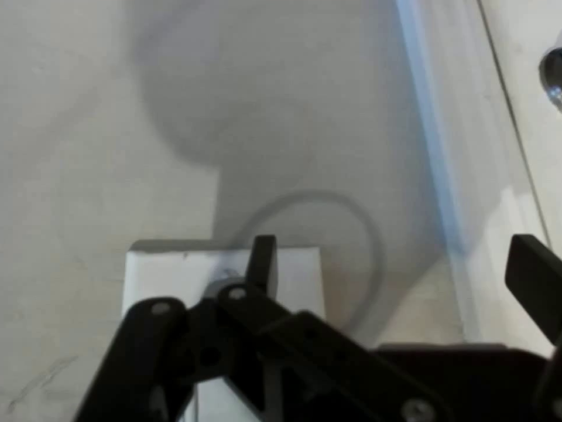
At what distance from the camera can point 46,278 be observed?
0.553ft

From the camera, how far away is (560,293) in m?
0.122

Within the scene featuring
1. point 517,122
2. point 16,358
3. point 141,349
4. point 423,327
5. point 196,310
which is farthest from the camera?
point 517,122

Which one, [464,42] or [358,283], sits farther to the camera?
[464,42]

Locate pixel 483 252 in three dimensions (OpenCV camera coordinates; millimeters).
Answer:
(97, 20, 198)

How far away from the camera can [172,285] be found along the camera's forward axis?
171mm

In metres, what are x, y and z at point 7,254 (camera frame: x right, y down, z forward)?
(-0.101, 0.016, 0.169)

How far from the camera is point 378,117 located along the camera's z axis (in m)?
0.225

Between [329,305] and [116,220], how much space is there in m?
0.095

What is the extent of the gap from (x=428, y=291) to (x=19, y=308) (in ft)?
0.546

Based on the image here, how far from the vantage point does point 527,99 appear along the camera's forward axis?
264mm

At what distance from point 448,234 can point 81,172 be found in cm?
16.8

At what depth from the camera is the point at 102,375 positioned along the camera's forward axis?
8.9 centimetres

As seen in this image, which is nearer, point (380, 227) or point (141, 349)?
point (141, 349)

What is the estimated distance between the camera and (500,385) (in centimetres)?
8.3

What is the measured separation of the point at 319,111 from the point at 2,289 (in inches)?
6.05

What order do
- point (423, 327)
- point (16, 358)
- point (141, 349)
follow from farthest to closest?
point (423, 327), point (16, 358), point (141, 349)

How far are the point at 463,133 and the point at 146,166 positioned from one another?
0.520ft

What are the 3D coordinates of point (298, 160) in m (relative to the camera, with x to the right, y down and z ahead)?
(0.009, -0.024, 0.206)

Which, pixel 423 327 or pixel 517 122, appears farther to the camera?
pixel 517 122

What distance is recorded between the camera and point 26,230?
0.173 m

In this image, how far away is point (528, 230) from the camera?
21.3 centimetres

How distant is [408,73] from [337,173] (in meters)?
0.082
